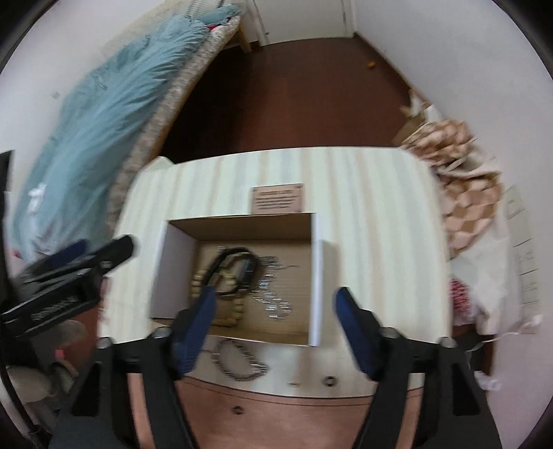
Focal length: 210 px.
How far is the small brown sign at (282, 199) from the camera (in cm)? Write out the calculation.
Actual span ≈ 7.1 cm
Opposite edges: (252, 201), (302, 198)
Apparent span = sqrt((302 - 252)^2 + (201 - 198)^2) = 50 px
Distance from the camera = focal length * actual span / apparent span = 210 * 7.1 / 50 = 29.8 cm
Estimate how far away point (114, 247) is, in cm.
11.9
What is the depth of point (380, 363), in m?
0.061
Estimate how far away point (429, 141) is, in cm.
45.1
